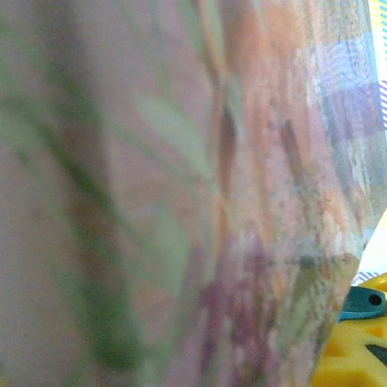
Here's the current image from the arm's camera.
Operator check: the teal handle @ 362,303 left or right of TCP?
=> right
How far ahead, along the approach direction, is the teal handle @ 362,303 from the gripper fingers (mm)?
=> 25mm
